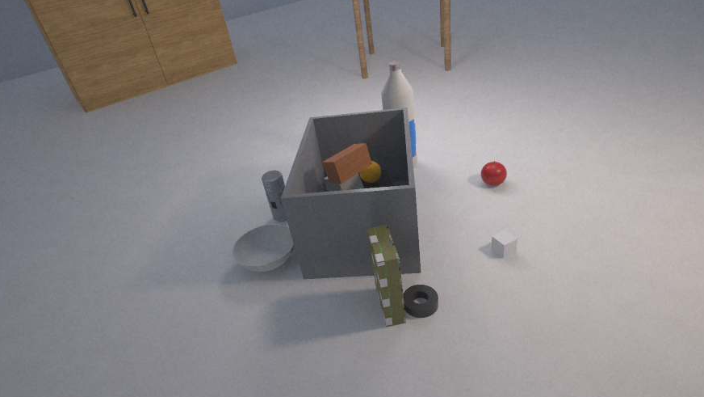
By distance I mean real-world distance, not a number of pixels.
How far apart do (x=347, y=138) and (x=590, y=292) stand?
674 mm

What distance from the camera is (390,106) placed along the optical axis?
1.166m

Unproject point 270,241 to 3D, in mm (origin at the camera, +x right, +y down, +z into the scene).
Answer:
(-203, 106, 1063)

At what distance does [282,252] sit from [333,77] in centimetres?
127.5

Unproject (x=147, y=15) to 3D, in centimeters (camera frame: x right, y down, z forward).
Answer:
(-102.6, -91.5, 215.8)

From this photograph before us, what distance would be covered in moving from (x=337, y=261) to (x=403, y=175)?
400mm

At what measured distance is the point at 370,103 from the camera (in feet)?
5.746

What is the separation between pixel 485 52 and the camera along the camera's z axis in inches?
81.93

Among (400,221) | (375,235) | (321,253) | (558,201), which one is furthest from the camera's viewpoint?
(558,201)

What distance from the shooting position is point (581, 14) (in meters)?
2.380

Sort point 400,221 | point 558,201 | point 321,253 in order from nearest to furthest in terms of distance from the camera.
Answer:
point 400,221
point 321,253
point 558,201

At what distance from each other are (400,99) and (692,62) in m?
1.296

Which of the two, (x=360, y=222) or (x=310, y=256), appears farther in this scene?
(x=310, y=256)

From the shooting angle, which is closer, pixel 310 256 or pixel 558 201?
pixel 310 256

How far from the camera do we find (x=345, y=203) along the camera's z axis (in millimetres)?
833

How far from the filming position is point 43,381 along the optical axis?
0.827m

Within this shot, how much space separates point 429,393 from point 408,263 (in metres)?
0.278

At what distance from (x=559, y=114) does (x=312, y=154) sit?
888mm

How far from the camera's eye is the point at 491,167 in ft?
3.677

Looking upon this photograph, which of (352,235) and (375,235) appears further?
(352,235)

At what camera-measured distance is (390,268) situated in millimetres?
738

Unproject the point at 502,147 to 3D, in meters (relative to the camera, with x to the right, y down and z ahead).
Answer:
(0.461, -0.155, 1.312)

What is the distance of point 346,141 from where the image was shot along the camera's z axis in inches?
45.99
